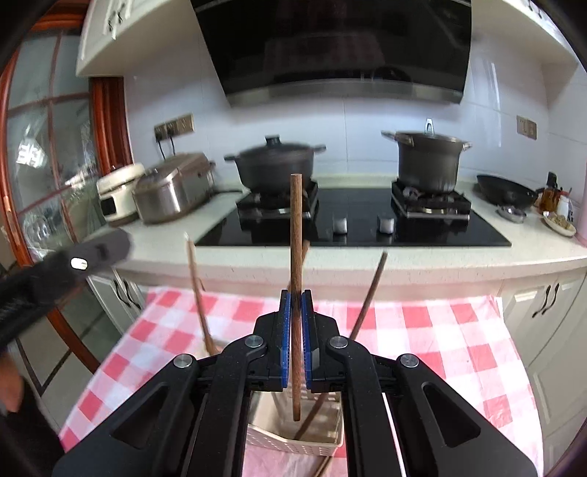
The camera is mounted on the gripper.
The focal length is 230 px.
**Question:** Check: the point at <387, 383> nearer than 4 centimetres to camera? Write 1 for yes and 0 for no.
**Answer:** 0

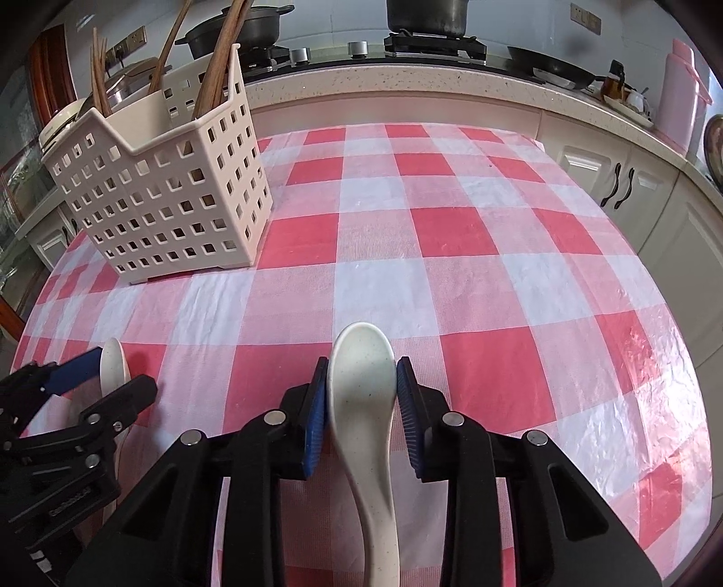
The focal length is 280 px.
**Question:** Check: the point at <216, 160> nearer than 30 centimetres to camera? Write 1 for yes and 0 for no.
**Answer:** 1

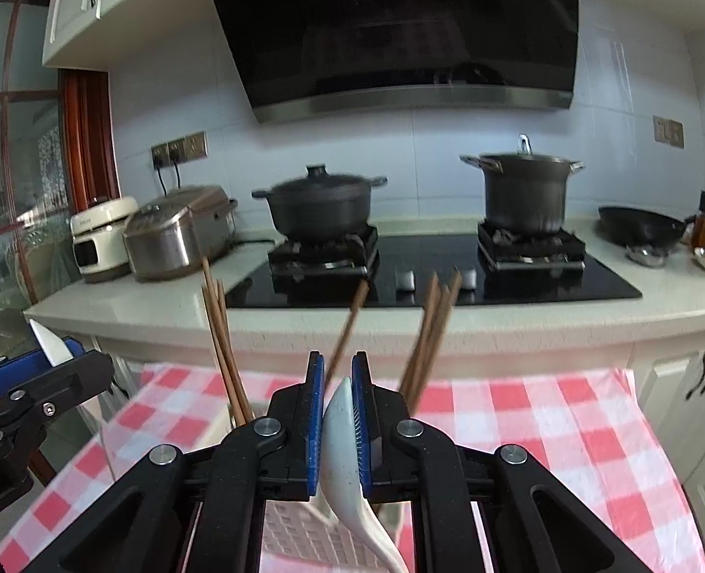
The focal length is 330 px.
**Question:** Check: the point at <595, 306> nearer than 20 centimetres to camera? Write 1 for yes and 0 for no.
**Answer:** 0

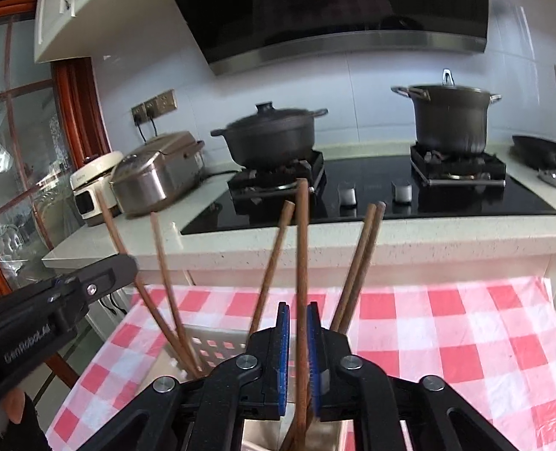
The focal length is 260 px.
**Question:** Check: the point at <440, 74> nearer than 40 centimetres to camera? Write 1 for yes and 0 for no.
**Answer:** 0

